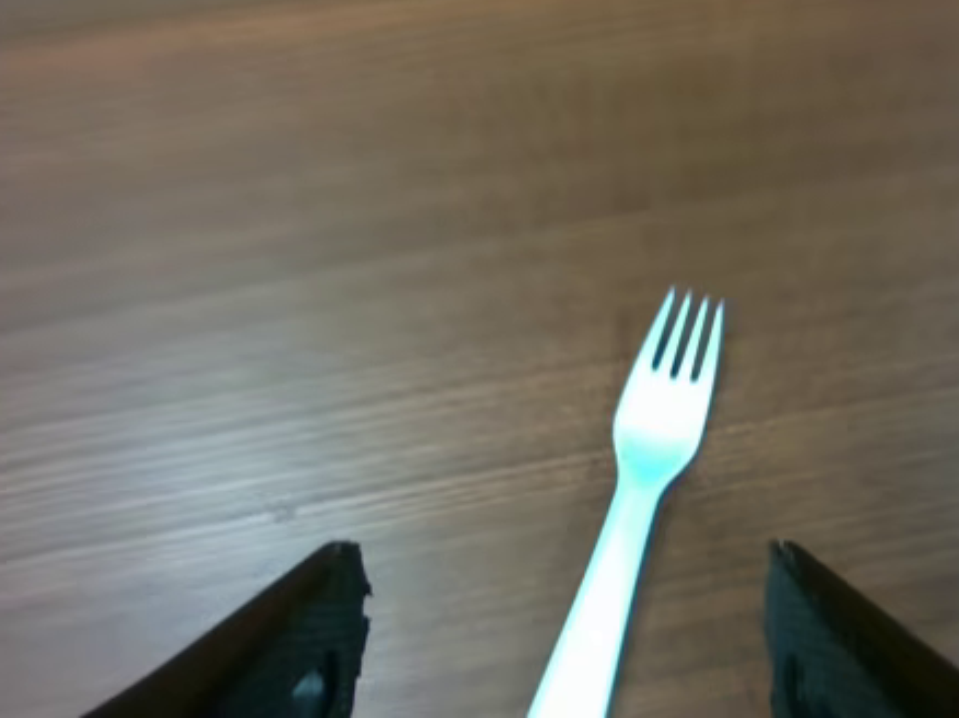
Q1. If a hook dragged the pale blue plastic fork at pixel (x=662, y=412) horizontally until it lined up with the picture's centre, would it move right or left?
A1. Left

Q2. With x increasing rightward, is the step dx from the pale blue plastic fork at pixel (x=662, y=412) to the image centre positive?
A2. No

